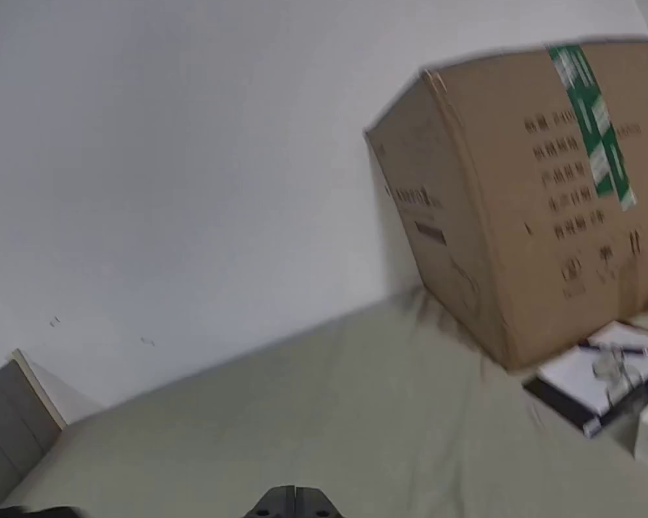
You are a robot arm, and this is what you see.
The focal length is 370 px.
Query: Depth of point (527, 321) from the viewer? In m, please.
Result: 0.556
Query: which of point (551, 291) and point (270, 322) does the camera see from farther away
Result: point (270, 322)
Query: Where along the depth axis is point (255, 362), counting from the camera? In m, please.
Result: 1.060
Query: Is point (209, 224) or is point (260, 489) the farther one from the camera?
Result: point (209, 224)
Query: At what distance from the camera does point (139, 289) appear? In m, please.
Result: 1.138
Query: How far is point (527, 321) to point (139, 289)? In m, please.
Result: 1.118
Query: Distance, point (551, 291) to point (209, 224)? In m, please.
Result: 0.940
